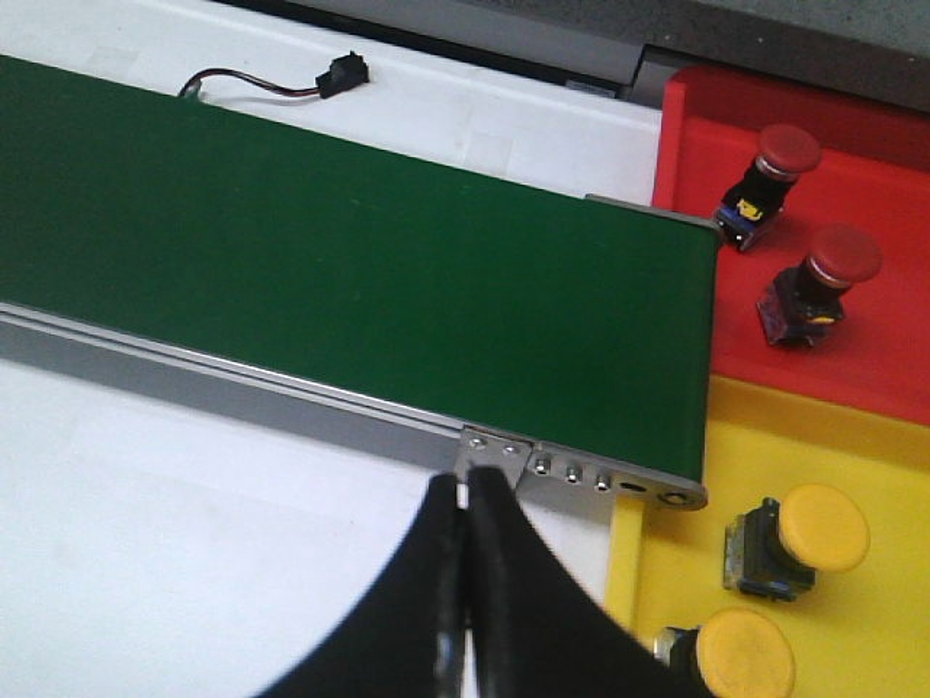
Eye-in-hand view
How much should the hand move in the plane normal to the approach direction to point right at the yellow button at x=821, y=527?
In the tool frame, pointing the fingers straight at the yellow button at x=821, y=527 calls for a shift of 0.148m right and 0.113m down.
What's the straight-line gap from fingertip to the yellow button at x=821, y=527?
0.246m from the fingertips.
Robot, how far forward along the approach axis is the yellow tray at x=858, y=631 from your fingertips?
0.187m or so.
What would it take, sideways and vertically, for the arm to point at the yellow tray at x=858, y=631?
Needs 0.193m right and 0.194m down to point at the yellow tray at x=858, y=631.
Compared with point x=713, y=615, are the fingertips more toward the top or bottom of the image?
The fingertips are closer to the top edge than point x=713, y=615.
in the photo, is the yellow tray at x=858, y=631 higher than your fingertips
No.
